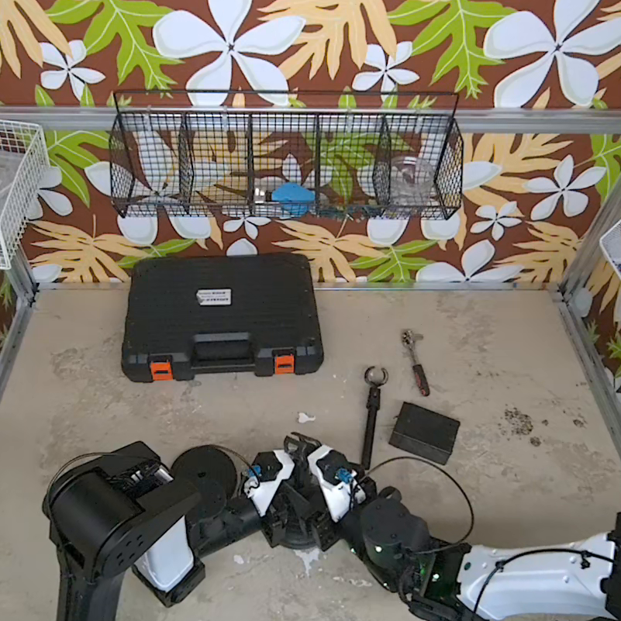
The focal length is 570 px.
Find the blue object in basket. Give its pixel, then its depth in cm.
(295, 199), 96.5 cm
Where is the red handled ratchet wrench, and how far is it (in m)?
(408, 336), 1.120 m
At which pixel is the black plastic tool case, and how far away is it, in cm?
(185, 315), 108.7 cm
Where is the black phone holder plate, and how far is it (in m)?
(427, 434), 0.960 m
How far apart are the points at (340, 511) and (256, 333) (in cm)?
41.3
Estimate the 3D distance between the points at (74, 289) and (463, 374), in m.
0.847
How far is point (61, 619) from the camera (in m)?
0.604
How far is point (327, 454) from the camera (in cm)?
70.4
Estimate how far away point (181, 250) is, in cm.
120.6
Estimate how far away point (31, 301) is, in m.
1.239
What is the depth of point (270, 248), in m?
1.194
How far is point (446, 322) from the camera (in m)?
1.178
